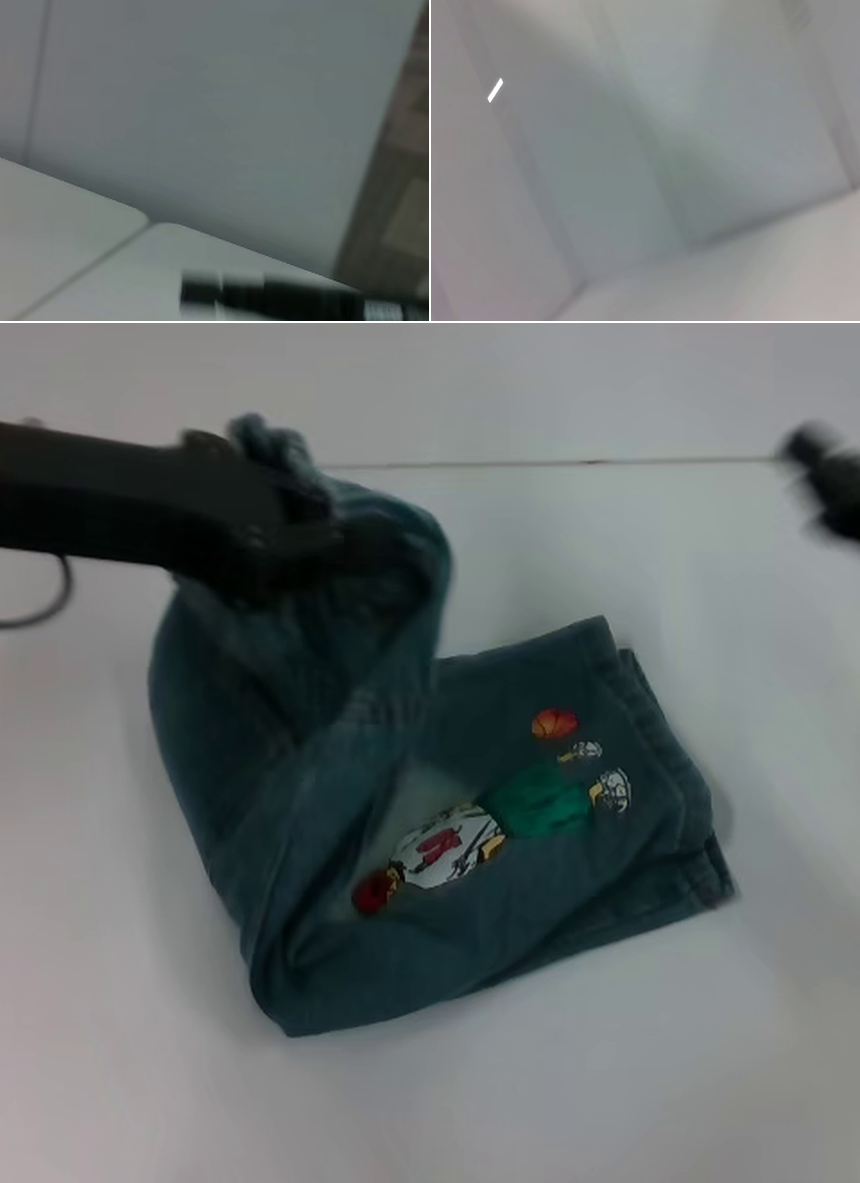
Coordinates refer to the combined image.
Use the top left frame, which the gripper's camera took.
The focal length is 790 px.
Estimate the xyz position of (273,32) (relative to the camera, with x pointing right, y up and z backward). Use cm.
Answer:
(5.9, 12.8, -79.5)

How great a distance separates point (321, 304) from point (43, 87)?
0.50 meters

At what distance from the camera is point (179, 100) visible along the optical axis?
848 mm

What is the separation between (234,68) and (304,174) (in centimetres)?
13.3

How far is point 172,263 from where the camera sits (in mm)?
776

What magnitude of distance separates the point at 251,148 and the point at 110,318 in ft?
0.86

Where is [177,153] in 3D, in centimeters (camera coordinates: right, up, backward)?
(-4.0, 0.7, -86.6)

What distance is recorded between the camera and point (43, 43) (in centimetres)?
88.2

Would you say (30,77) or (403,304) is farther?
(30,77)

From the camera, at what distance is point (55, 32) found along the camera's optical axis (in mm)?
873

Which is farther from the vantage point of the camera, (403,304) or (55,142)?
(55,142)

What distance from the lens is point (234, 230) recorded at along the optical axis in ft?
2.85

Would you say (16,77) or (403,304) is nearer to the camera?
(403,304)

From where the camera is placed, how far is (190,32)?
0.82 m

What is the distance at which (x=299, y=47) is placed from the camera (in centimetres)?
79.2

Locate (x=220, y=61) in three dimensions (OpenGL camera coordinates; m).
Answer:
(0.006, 0.102, -0.822)

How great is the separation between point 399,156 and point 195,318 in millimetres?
2536

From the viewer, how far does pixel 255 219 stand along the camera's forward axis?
2.814 feet

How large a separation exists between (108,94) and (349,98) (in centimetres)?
26.2

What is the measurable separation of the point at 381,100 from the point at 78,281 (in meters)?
0.34

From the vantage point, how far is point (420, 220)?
8.339ft
